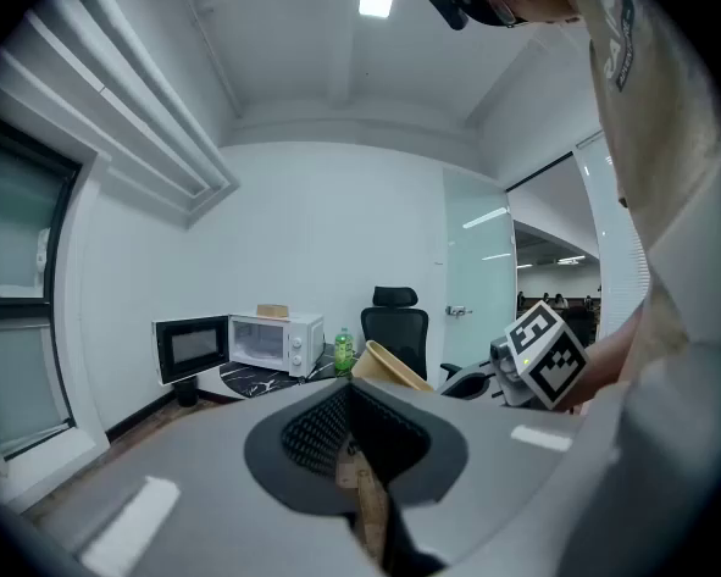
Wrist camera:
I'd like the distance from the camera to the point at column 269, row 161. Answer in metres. 1.415 m from the camera.
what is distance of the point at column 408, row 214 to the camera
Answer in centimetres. The depth is 157.6 cm.
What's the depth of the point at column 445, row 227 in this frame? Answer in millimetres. Maybe 1624 mm.
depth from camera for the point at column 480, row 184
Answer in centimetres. Maybe 168.6 cm.
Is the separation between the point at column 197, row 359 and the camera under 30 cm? no
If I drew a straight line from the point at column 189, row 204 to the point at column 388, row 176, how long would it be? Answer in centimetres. roughly 192.5 cm
